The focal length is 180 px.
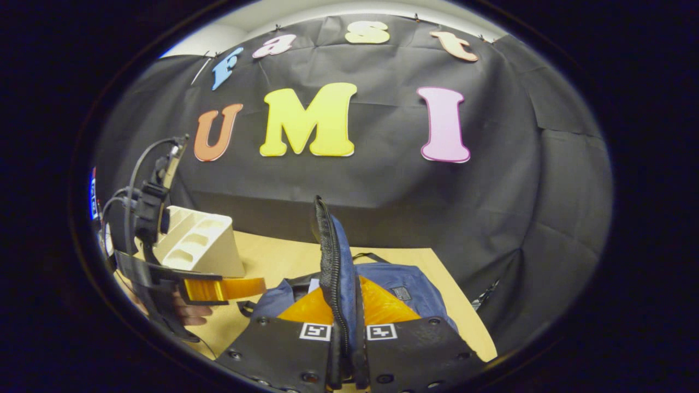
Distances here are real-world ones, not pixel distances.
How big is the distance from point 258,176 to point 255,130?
212mm

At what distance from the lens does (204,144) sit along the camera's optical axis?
587mm

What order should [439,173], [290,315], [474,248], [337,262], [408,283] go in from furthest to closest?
[474,248] → [439,173] → [408,283] → [337,262] → [290,315]

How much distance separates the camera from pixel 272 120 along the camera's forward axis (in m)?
0.54

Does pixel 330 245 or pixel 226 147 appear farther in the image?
pixel 226 147

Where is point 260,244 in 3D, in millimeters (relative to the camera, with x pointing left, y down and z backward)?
(319, 131, -601)

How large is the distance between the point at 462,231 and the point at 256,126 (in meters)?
0.90

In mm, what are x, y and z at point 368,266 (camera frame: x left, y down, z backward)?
(-49, 134, -382)

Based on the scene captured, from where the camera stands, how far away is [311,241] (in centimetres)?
65.8

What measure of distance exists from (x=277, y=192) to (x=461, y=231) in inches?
27.33

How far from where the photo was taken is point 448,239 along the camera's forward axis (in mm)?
606

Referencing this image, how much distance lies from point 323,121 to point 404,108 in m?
0.27

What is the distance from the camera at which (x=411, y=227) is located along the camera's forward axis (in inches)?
23.91

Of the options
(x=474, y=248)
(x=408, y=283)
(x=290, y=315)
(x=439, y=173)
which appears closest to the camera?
(x=290, y=315)

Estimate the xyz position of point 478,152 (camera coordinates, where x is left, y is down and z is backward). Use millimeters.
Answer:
(-437, -229, -442)

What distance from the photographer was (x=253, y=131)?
55.5 centimetres

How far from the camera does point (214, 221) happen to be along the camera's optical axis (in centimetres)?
36.2

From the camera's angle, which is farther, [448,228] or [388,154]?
[448,228]

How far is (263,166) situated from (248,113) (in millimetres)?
284

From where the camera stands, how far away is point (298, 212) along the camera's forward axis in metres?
0.61

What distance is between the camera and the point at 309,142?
544 mm

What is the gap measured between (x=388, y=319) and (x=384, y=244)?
59.2cm

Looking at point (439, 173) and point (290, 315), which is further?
point (439, 173)
